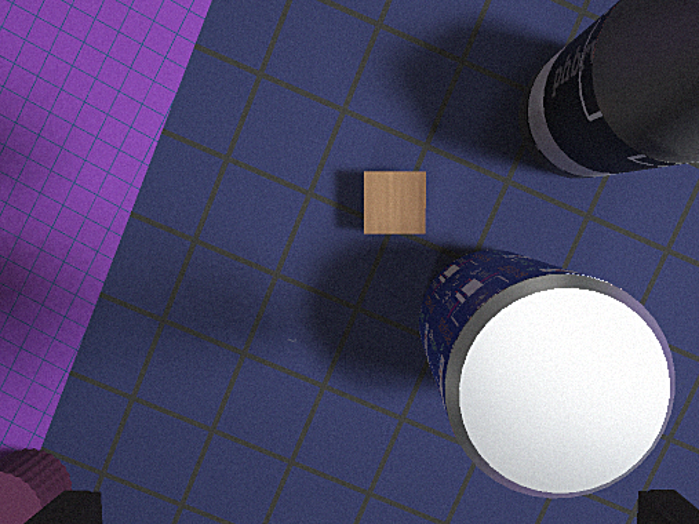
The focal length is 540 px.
closest to lens, the cube @ (x=394, y=202) or the bottle @ (x=681, y=66) = the bottle
the cap @ (x=8, y=495) camera depth = 26.9 centimetres
shallower of the spot at pixel (x=184, y=451) and the can @ (x=546, y=373) = the can @ (x=546, y=373)
the spot at pixel (x=543, y=207) camera depth = 26.8 centimetres
the spot at pixel (x=659, y=242) distance from viewpoint = 26.7 centimetres
3D dist the can @ (x=546, y=373) to the bottle @ (x=681, y=66) = 9.5 centimetres
proximity winner the spot at pixel (x=643, y=8) vs the spot at pixel (x=469, y=113) = the spot at pixel (x=643, y=8)
range to the spot at pixel (x=330, y=181) = 27.2 centimetres
